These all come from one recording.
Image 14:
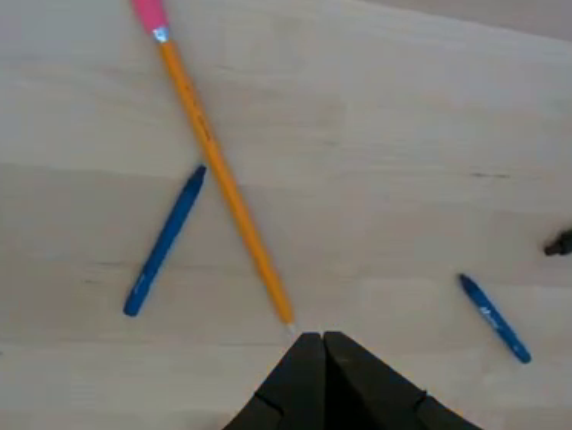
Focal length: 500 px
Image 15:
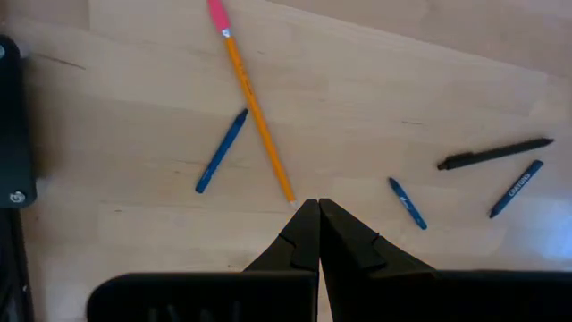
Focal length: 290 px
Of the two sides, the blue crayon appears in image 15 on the right.
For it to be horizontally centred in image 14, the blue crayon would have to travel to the right.
